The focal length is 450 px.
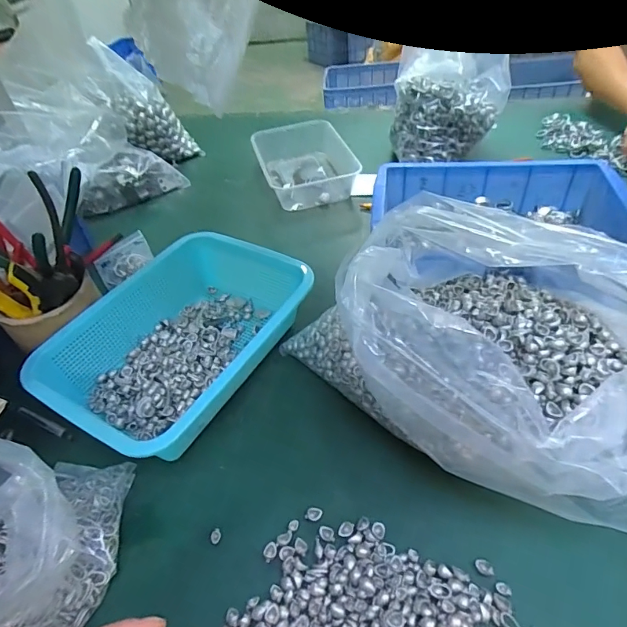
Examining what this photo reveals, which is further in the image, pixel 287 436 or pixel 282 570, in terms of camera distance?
pixel 287 436

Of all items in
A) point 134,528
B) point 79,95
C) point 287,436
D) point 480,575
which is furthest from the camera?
point 79,95

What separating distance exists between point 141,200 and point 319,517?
592mm

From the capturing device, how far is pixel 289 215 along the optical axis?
2.285 ft

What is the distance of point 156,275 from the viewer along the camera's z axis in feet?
1.750

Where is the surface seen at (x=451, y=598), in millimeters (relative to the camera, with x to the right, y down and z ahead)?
(99, 204, 321)

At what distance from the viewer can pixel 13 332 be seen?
0.452 m

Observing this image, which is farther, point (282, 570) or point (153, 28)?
point (282, 570)

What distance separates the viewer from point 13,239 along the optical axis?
47.1 cm

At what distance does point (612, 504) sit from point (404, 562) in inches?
5.95

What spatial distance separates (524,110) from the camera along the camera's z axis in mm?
995

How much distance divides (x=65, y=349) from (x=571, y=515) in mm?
461

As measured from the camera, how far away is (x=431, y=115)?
27.44 inches

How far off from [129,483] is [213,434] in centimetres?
8.5

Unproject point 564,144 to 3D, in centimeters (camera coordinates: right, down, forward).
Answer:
(42.4, -28.6, 75.6)

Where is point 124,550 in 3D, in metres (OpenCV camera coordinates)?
(-0.155, 0.196, 0.368)

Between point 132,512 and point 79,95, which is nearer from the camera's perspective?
point 132,512

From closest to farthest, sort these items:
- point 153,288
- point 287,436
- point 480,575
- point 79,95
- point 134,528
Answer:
point 480,575 → point 134,528 → point 287,436 → point 153,288 → point 79,95

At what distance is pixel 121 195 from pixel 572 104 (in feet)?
3.154

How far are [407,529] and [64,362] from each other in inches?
14.18

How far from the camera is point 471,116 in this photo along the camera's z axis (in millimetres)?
686

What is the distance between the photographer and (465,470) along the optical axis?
0.343m

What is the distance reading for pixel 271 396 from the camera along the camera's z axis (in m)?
0.472
